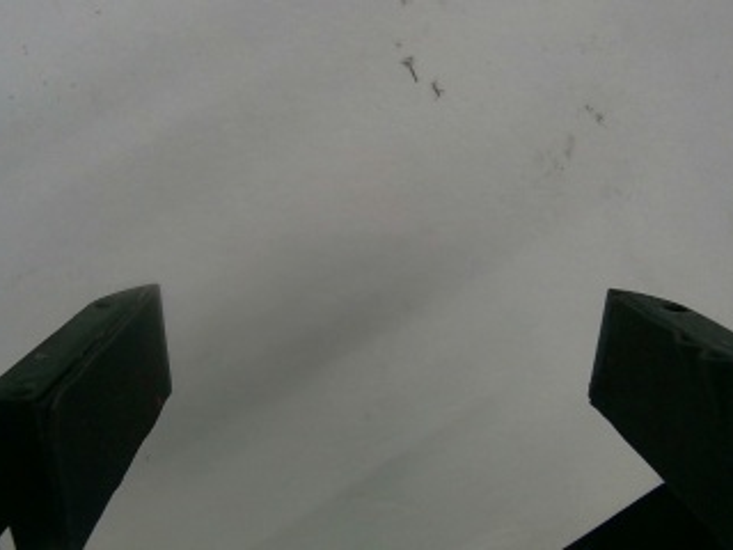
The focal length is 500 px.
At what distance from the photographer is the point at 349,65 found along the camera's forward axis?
0.146 meters

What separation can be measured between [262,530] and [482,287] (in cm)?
10.3

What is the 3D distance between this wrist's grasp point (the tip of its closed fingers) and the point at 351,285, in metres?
0.038

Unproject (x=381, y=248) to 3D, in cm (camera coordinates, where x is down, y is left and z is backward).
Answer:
(-0.8, -0.4, -15.2)

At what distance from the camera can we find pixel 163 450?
146mm

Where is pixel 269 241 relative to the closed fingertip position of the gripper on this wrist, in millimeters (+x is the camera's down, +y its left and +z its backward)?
(-17, 30, -32)

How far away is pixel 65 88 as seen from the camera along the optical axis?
0.132 metres

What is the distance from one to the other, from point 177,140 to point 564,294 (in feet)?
0.421

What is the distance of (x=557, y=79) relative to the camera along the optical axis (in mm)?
158

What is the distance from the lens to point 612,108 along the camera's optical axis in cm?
16.2

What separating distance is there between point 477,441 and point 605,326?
8.3 cm

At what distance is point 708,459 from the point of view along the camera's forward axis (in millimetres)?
73

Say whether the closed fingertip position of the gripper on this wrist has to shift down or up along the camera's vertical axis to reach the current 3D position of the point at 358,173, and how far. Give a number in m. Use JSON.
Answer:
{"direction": "up", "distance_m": 0.038}

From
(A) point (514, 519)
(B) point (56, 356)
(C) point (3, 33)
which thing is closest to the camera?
(B) point (56, 356)

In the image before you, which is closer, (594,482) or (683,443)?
(683,443)

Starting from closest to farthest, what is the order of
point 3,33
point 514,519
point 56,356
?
point 56,356
point 3,33
point 514,519

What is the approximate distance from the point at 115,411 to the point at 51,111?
0.329 ft

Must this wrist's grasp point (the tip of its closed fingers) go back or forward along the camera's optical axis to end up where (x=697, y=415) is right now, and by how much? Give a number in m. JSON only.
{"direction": "back", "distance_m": 0.039}

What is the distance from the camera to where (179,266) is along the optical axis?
142 mm

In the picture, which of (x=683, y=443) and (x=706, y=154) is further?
(x=706, y=154)

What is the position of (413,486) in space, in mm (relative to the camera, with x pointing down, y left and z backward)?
(68, -15, -161)

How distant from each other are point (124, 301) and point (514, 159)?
0.396 feet

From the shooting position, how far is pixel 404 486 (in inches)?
6.33

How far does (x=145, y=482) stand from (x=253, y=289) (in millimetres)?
67

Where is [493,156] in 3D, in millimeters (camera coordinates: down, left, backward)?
(-36, -39, -156)

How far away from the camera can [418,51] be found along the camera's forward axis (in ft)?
0.488
